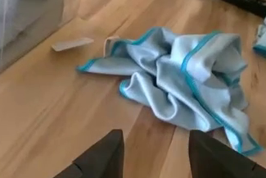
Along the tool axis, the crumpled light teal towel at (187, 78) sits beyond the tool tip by 19.5 cm.
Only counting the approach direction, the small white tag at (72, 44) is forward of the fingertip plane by 24.2 cm.
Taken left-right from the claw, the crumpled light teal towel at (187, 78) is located 4.8 cm to the right.
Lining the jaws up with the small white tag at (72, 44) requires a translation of 9.1 cm to the left and 0.3 cm up.
